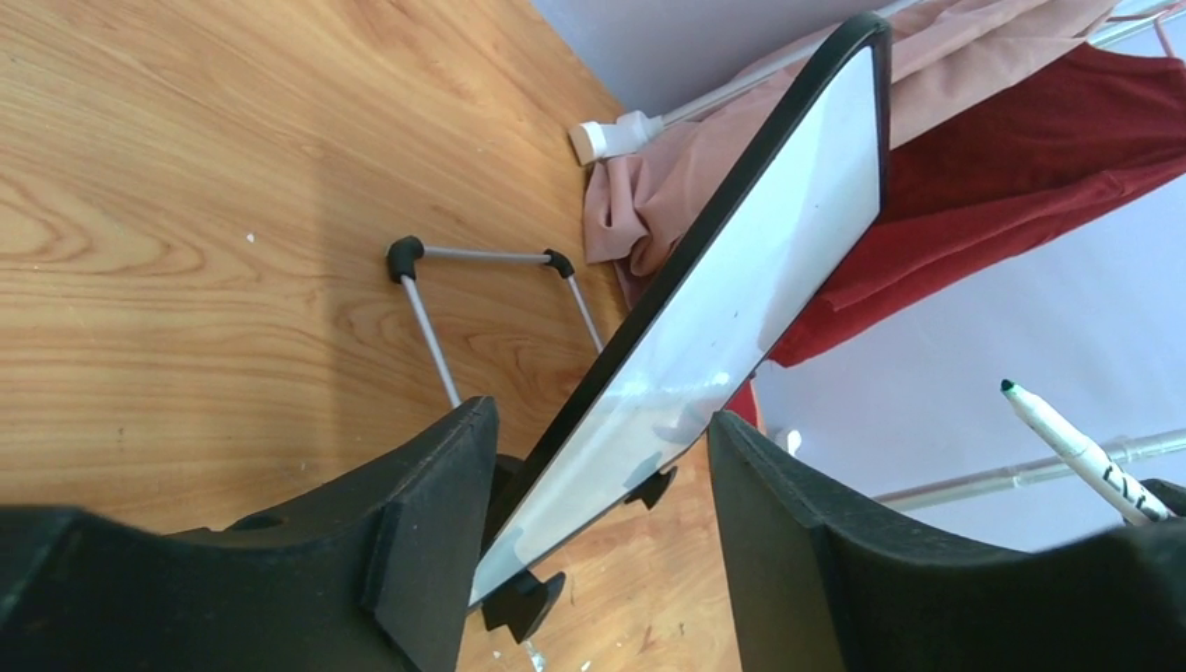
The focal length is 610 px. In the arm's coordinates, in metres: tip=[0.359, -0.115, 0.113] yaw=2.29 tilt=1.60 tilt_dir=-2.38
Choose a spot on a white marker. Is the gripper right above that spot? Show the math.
White marker: pixel (1139, 504)
Where the gripper would land: (579, 424)
Gap right in the picture ≈ 0.123 m
Gap up in the picture ≈ 0.002 m
Picture right, in the arm's axes = (cos(yaw), sin(yaw)) = (cos(2.29), sin(2.29)) = (-0.659, 0.752)
Picture up, in the arm's axes = (-sin(yaw), cos(yaw)) = (-0.752, -0.659)
Move = gap right · picture right + gap up · picture up = 0.123 · (-0.659, 0.752) + 0.002 · (-0.752, -0.659) = (-0.083, 0.091) m
New position = tip + move = (0.359, -0.115) + (-0.083, 0.091) = (0.276, -0.024) m
Distance to move = √((-0.083)² + 0.091²) = 0.123 m
Lined up (within 0.02 m)? 0.123 ≥ 0.02, so no
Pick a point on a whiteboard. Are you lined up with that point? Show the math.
Whiteboard: pixel (792, 160)
Where the gripper would land: (579, 424)
Gap right in the picture ≈ -0.018 m, ignoring height (the point only appears right of the landing spot because of the viewpoint)
Gap up in the picture ≈ 0.040 m
Picture right, in the arm's axes = (cos(yaw), sin(yaw)) = (cos(2.29), sin(2.29)) = (-0.659, 0.752)
Picture up, in the arm's axes = (-sin(yaw), cos(yaw)) = (-0.752, -0.659)
Move = gap right · picture right + gap up · picture up = -0.018 · (-0.659, 0.752) + 0.040 · (-0.752, -0.659) = (-0.018, -0.040) m
New position = tip + move = (0.359, -0.115) + (-0.018, -0.040) = (0.341, -0.155) m
Distance to move = √((-0.018)² + (-0.040)²) = 0.044 m
Lined up (within 0.02 m)? 0.044 ≥ 0.02, so no
